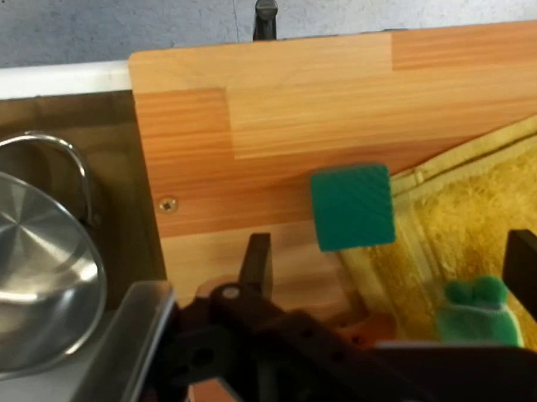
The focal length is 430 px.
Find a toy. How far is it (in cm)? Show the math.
Pixel: (476, 321)
Opposite edges: (440, 308), (511, 311)
Apparent size = sqrt((511 - 440)^2 + (311 - 308)^2) = 71 px
True size: about 2.9 cm
Distance = focal length * true size / apparent size = 430 * 2.9 / 71 = 17.6 cm
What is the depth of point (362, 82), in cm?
18.1
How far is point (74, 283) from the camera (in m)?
0.245
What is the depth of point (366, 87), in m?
0.181
